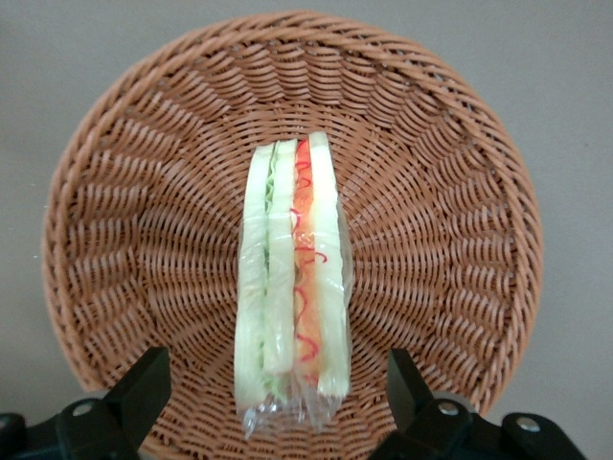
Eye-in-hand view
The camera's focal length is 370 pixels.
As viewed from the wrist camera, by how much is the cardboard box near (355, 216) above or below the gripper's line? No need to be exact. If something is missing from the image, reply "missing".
missing
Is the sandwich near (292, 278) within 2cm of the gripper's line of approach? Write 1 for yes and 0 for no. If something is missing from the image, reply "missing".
0
